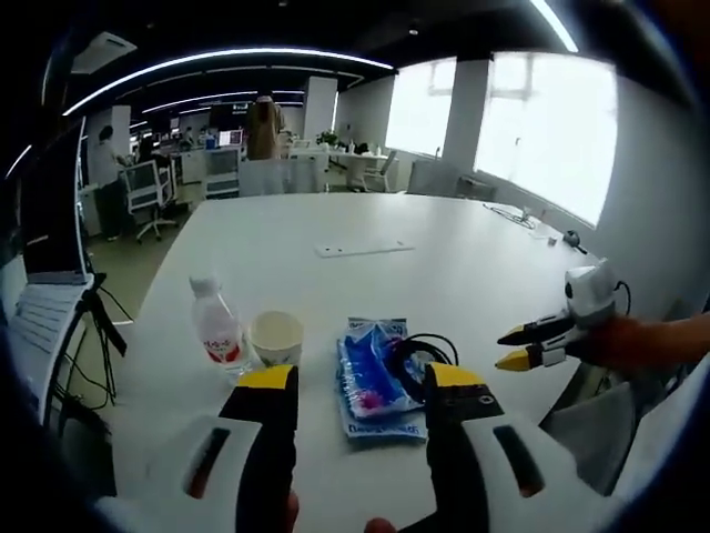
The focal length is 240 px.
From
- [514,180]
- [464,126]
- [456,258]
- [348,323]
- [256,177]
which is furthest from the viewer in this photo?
[464,126]

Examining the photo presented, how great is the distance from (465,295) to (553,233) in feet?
4.813

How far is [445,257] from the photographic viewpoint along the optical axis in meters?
0.690

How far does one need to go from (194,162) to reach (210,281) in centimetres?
585.3

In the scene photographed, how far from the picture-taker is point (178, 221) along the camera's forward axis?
2536 mm

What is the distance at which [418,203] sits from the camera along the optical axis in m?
1.203

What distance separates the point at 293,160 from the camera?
1.161 m

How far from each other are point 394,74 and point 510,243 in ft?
16.252

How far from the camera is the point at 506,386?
30.5 centimetres

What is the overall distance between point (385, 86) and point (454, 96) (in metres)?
2.332

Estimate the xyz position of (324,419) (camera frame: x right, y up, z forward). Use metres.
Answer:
(-0.048, -0.198, 0.252)

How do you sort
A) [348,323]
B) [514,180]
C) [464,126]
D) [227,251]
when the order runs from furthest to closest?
[464,126]
[514,180]
[227,251]
[348,323]

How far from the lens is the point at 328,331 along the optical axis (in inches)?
15.31

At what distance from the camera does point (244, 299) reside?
0.423 meters

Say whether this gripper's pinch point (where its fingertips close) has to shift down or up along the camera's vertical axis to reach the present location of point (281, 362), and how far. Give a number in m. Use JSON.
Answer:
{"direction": "down", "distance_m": 0.073}

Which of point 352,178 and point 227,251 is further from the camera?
point 352,178

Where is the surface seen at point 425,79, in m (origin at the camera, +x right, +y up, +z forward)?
(1.152, 3.364, 3.146)

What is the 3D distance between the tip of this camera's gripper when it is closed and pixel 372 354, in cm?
19.9

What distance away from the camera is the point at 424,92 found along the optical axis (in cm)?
328.4

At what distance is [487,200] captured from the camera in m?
2.449

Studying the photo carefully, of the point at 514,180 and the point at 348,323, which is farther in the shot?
the point at 514,180

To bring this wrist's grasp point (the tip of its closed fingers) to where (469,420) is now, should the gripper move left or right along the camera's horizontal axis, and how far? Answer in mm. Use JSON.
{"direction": "right", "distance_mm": 39}

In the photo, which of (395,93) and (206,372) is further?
(395,93)

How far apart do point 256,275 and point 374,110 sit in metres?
5.657

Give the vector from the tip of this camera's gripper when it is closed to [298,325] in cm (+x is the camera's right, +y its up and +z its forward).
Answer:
(-7.8, -2.7, 16.2)

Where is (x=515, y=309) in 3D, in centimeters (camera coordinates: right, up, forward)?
(39.1, -11.2, 49.8)

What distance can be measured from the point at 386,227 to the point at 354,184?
3212 mm
